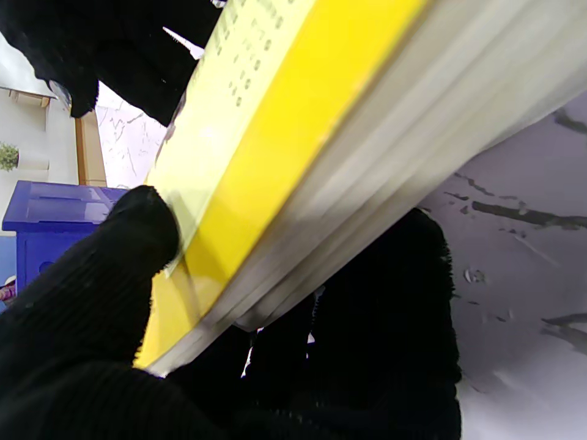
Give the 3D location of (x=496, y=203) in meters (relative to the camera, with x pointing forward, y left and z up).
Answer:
(0.101, -0.057, 0.005)

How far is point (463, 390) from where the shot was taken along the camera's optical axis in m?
0.105

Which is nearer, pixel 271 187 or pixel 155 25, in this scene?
pixel 271 187

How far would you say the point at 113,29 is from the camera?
0.161 meters

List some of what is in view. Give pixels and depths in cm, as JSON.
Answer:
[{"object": "yellow cover", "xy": [271, 122], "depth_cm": 7.1}]

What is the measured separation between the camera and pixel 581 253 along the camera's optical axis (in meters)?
0.087

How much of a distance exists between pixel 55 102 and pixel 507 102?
1.242m

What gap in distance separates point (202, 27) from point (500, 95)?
152 millimetres

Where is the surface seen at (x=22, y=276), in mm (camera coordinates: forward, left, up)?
(192, 172, -36)

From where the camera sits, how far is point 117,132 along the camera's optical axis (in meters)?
0.527

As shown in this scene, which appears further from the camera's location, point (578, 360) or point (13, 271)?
point (13, 271)

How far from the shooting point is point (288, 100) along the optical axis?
0.221 ft

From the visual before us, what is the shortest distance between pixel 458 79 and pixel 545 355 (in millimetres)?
76

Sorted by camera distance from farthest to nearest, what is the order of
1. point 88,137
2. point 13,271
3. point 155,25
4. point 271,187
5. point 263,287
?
point 88,137
point 13,271
point 155,25
point 263,287
point 271,187

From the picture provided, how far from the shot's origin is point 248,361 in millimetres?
110

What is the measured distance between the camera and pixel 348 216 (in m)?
0.077

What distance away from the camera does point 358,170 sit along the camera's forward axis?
0.066m

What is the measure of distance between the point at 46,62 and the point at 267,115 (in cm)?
11.7
